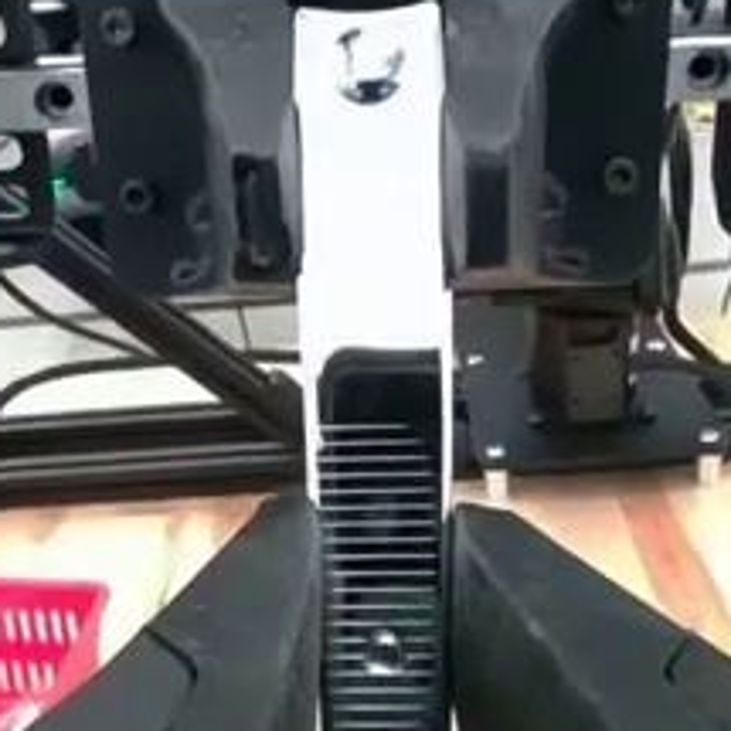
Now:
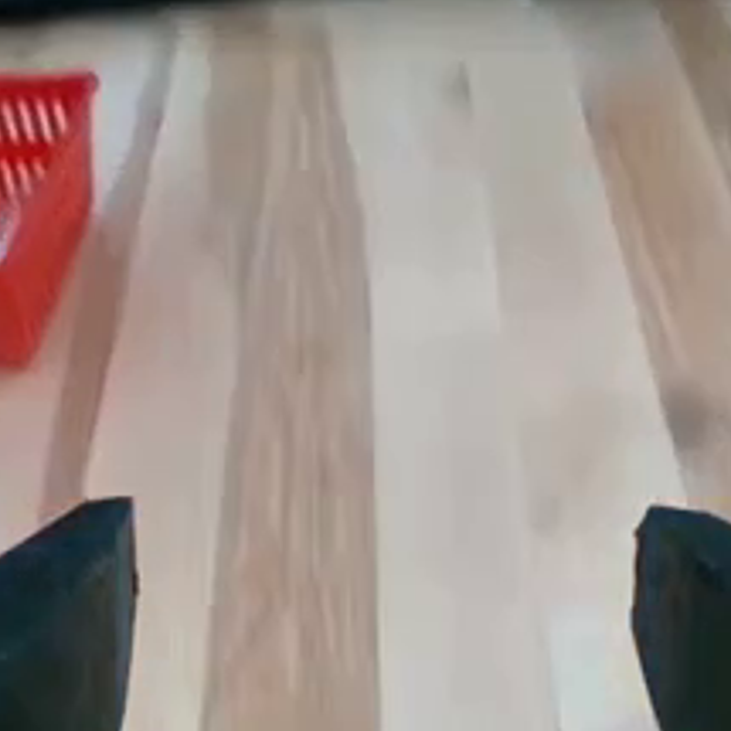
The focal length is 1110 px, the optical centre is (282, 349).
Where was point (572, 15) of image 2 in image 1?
[544, 512]
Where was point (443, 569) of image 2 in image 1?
out of view
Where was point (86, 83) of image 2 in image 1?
[98, 592]
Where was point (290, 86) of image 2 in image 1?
hidden
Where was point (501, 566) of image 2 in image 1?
out of view
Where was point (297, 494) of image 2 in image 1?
out of view
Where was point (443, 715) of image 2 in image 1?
out of view
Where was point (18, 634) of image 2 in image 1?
on the gripper
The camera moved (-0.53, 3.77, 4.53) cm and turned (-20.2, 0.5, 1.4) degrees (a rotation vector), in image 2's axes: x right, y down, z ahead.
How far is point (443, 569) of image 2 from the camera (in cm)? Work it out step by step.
Match in image 1: out of view, so can't triangulate
Depth ≈ 30.7 cm
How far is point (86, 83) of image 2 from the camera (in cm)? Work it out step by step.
Match in image 1: (98, 592)
Lens distortion: small
Without the rotation = (98, 592) rotated by (20.2, -0.5, -1.4) degrees = (92, 201)
Disparity in y = 201 − 83 = 118 px
Pixels from centre = 201 − 349 = -148 px
Depth = (focal length × move down − pixels from centre × move ahead) ÷ disparity = (1110 × 3.77 − (-148) × 4.53) ÷ 118 = (4184.7 − (-670.44)) ÷ 118 = 4855.14 ÷ 118 = 41.1 cm
